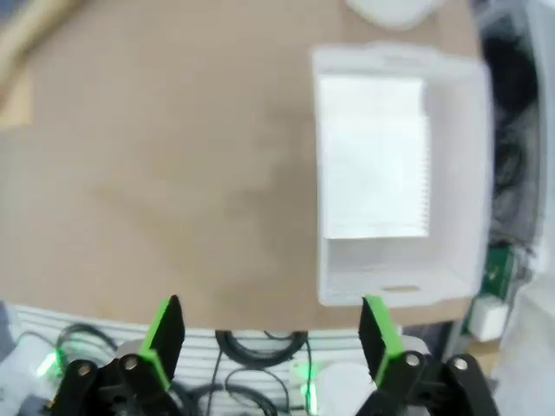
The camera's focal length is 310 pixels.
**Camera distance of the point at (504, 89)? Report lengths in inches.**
42.5

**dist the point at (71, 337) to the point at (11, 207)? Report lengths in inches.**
15.4

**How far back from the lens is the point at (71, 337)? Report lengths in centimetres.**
63.6

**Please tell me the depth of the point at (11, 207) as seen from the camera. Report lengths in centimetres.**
42.1

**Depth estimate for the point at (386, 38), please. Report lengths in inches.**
14.0

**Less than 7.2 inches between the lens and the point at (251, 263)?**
No.

